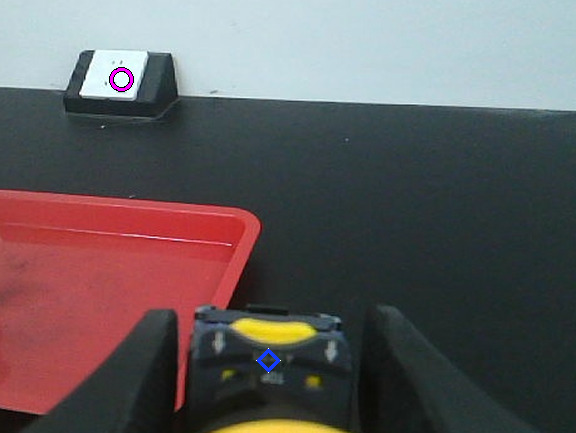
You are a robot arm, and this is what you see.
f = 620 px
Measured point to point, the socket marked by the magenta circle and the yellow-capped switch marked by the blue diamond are 870 millimeters apart.
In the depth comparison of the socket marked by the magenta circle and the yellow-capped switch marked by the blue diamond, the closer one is the yellow-capped switch.
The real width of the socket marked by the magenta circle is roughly 90 millimeters.
